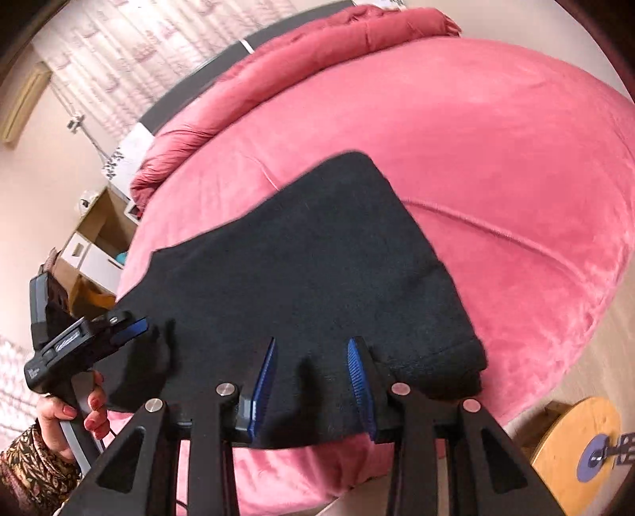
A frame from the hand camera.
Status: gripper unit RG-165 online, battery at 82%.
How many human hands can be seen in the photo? Just one
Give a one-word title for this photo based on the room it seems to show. Bedroom
I'm trying to figure out if the black pants located at (301, 270) or the rumpled pink duvet located at (278, 72) is closer to the camera. Which? black pants
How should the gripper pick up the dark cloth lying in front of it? Pinch a loose edge or fold gently and lift slowly so the cloth doesn't slip or drag the bedding.
Does the camera see the pink bed located at (495, 159) at a greater distance than the spot at (247, 169)? Yes or no? no
Depth reading at the spot at (437, 390)? Give it in millimetres. Roughly is fine. Leave out the unit. 110
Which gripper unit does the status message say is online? The status message says unit RG-165 is online.
